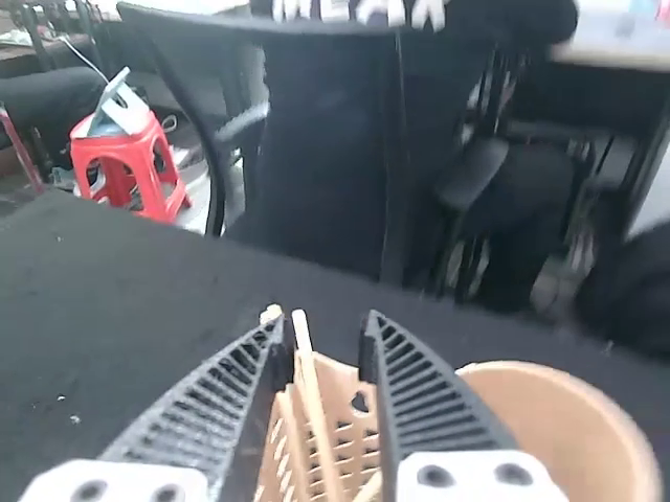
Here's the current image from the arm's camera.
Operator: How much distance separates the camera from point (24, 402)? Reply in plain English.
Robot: Maybe 15.1 inches.
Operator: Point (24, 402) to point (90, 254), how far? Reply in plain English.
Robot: I get 7.0 inches.
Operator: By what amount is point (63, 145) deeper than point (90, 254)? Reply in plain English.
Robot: It's 32.1 inches farther away.
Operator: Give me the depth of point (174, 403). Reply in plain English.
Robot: About 3.7 inches from the camera.
